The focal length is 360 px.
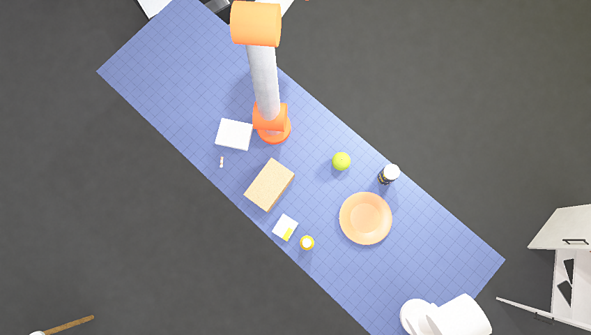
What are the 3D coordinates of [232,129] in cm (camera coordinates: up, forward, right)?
(15.6, 147.2, -25.8)

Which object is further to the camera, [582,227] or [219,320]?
[219,320]

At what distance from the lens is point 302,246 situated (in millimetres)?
1268

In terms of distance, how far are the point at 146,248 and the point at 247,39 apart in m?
1.85

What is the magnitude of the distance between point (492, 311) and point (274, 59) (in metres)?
2.06

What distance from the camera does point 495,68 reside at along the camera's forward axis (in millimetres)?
2481

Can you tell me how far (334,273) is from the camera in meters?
1.36

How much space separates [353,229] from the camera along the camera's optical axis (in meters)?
1.39

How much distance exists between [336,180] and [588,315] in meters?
1.73

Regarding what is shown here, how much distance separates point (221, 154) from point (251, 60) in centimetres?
55.4

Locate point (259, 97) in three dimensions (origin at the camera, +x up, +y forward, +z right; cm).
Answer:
(22.9, 117.5, -11.7)

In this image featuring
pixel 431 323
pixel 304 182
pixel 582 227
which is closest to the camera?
pixel 431 323

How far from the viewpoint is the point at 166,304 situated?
88.90 inches

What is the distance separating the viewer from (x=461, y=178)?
7.674 ft

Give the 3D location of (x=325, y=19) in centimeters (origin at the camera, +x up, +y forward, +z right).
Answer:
(106.9, 260.8, 22.0)

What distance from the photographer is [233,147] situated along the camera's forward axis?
1.47 meters

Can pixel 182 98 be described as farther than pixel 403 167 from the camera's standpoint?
No

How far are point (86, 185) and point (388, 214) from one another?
6.754 feet

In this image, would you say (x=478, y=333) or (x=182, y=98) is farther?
(x=182, y=98)

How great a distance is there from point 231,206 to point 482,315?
69.73 inches

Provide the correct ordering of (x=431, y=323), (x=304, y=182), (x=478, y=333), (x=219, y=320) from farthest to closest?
(x=219, y=320) → (x=304, y=182) → (x=431, y=323) → (x=478, y=333)

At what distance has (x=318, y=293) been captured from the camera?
223.4 cm

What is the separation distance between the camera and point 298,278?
2257mm
